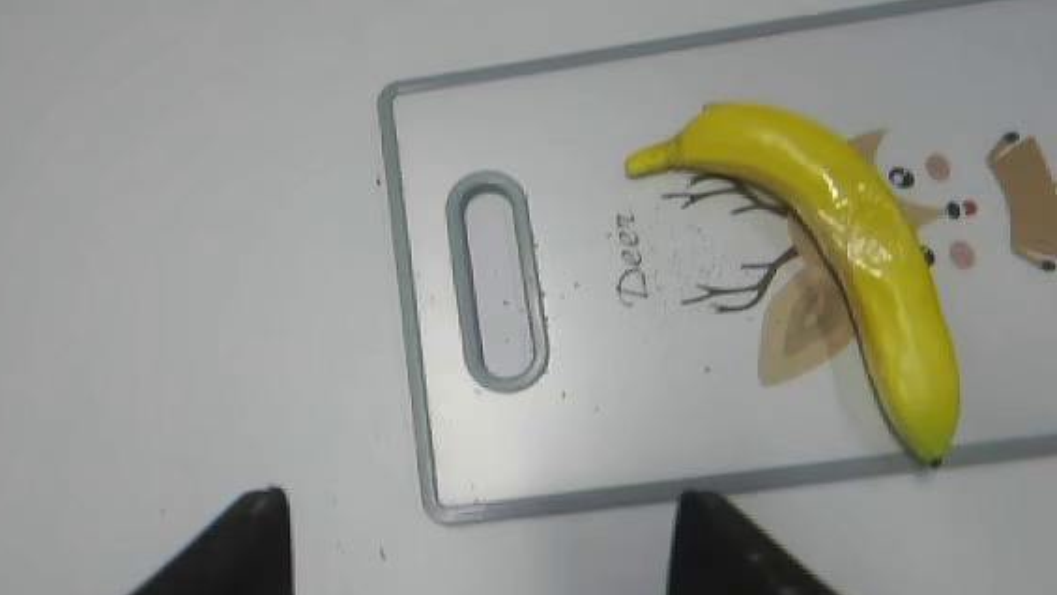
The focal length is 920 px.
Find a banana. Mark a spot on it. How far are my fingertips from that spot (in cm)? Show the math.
Where the fingertips would meet: pixel (480, 564), depth ≈ 12.0 cm
Banana: pixel (777, 148), depth ≈ 40.4 cm
Forward = object depth - fingertip depth = 40.4 - 12.0 = 28.4 cm
Right of the fingertips ≈ 13.5 cm
Down from the fingertips ≈ -10.6 cm
Straight-line distance = √(forward² + right² + down²) = √(28.4² + 13.5² + (-10.6)²) = 33.2 cm
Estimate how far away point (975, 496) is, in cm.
39.9
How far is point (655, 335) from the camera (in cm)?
42.1
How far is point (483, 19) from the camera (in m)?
0.468
